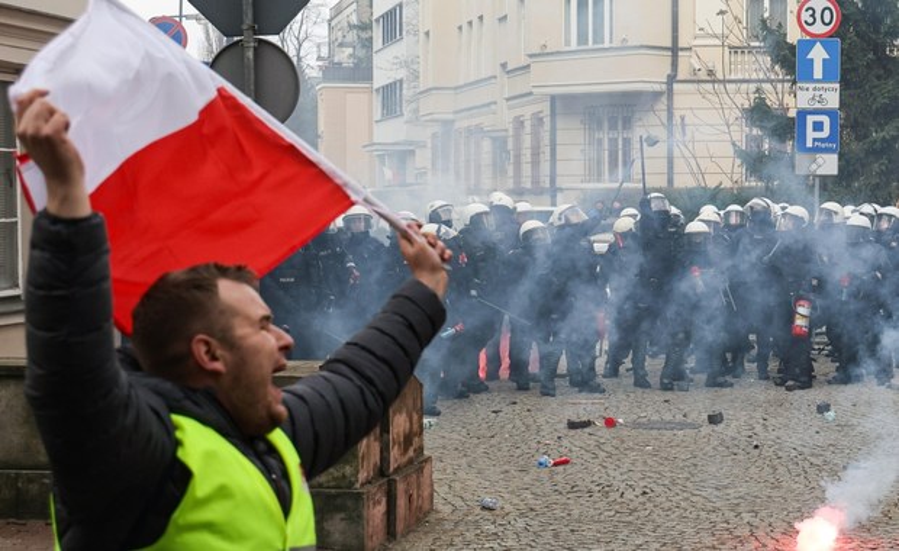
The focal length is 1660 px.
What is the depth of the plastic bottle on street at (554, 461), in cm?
1143.8
